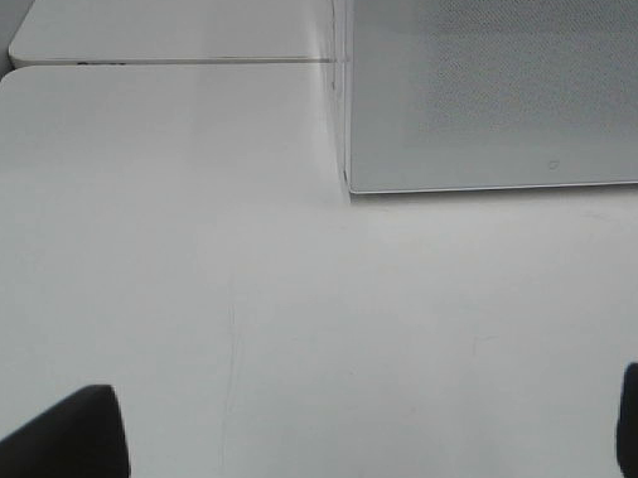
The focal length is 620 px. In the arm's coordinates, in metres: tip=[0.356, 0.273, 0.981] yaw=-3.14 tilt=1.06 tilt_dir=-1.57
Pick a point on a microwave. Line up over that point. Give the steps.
Microwave: pixel (555, 93)
Spot straight below the gripper: below the picture
Gap right in the picture ≈ 0.140 m
Gap up in the picture ≈ 0.346 m
Picture right, in the arm's axes = (cos(yaw), sin(yaw)) = (cos(-3.14), sin(-3.14)) = (-1.000, -0.002)
Picture up, in the arm's axes = (-sin(yaw), cos(yaw)) = (0.002, -1.000)
Move = gap right × picture right + gap up × picture up = 0.140 × (-1.000, -0.002) + 0.346 × (0.002, -1.000) = (-0.139, -0.346) m
Target = tip + move = (0.356, 0.273) + (-0.139, -0.346) = (0.217, -0.073) m
Distance to move = √((-0.139)² + (-0.346)²) = 0.373 m
Lined up before moving (within 0.02 m)? 0.373 ≥ 0.02, so no
